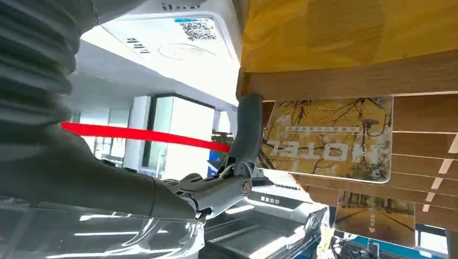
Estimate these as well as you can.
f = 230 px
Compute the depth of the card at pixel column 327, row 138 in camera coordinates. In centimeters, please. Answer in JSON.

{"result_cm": 10.0}

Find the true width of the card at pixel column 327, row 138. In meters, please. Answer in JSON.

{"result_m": 0.052}

